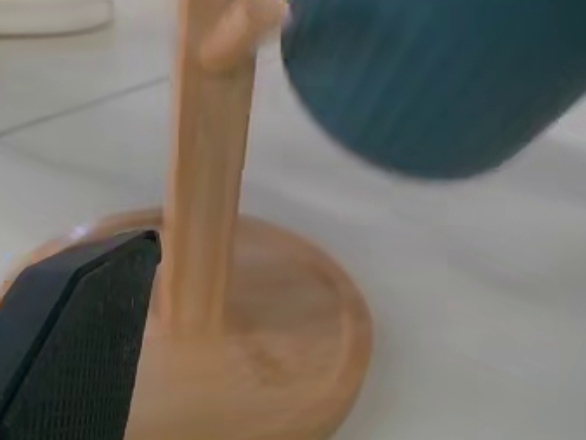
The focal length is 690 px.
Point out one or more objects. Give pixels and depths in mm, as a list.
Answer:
- wooden mug tree [217, 96]: 184 mm

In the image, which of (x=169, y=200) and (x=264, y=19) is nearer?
(x=264, y=19)

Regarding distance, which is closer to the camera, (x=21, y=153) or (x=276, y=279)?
(x=276, y=279)

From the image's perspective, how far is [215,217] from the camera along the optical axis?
206mm

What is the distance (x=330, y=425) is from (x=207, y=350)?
47 millimetres

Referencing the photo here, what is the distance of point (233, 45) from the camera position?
153 millimetres

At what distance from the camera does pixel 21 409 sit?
0.06m

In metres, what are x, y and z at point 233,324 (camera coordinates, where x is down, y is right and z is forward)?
(0.036, -0.020, 0.238)

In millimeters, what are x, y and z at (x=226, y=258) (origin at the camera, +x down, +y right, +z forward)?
(12, -21, 218)

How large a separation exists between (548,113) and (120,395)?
9.9 cm

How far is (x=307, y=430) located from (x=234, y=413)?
22mm

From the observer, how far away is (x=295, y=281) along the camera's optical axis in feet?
0.85

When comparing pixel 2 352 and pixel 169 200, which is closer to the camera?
pixel 2 352

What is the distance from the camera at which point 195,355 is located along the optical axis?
225 mm

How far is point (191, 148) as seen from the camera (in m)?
0.19

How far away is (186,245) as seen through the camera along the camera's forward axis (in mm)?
210

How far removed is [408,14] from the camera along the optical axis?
11.7cm

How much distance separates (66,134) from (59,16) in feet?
0.42
